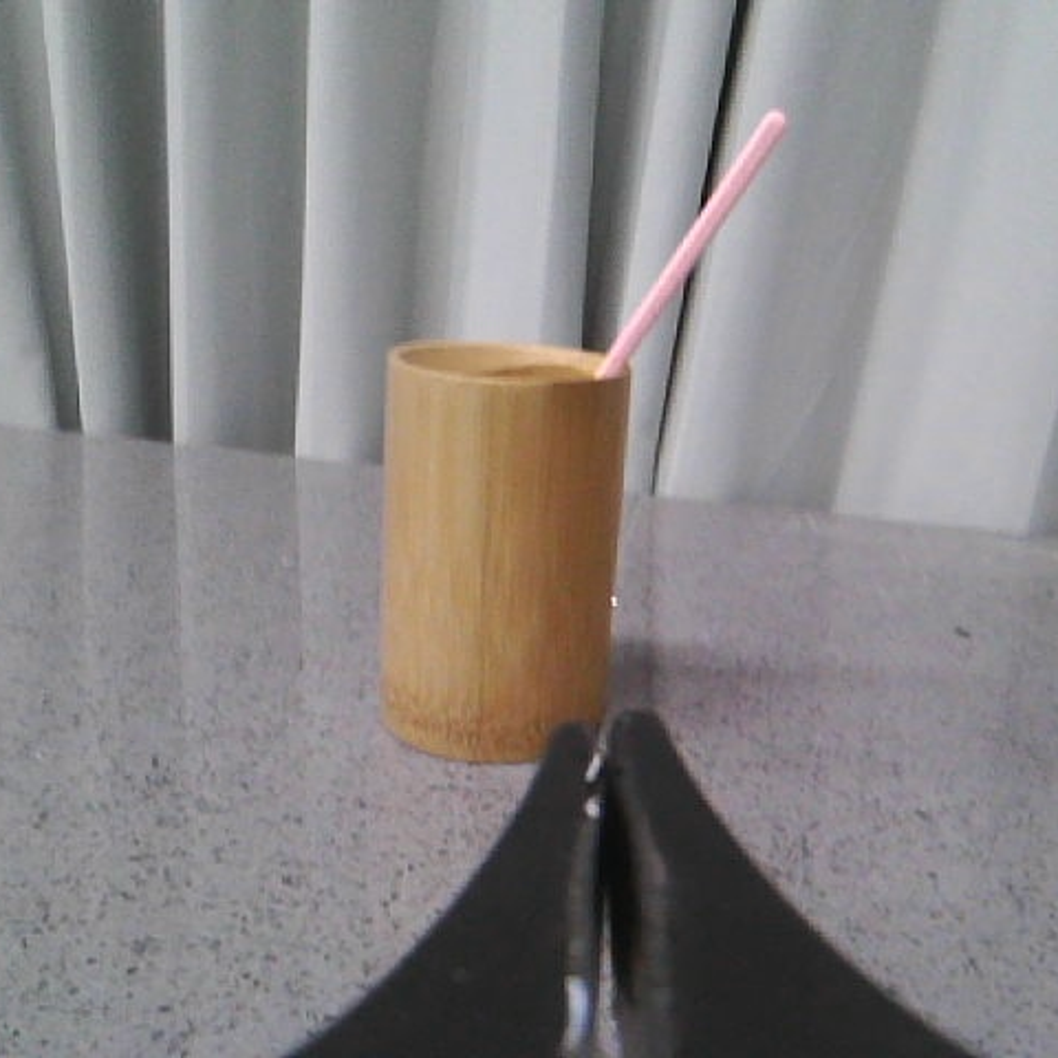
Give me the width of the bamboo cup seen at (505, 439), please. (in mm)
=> Somewhere near 74 mm.
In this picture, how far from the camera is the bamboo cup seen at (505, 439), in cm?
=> Somewhere near 32.1 cm.
